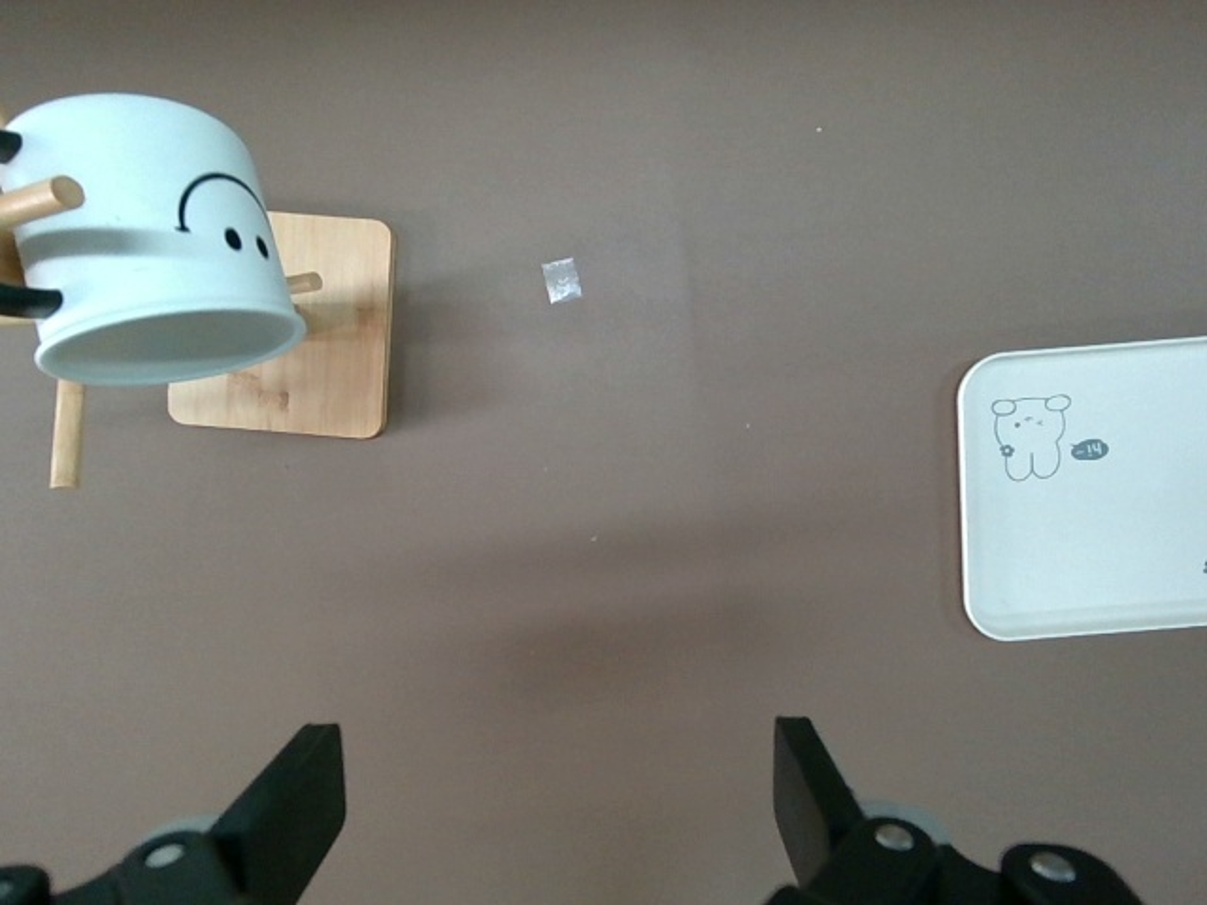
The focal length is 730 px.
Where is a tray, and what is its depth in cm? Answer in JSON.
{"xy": [1083, 442], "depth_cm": 54.8}
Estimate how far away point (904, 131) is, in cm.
52.9
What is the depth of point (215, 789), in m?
0.58
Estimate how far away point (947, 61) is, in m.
0.52
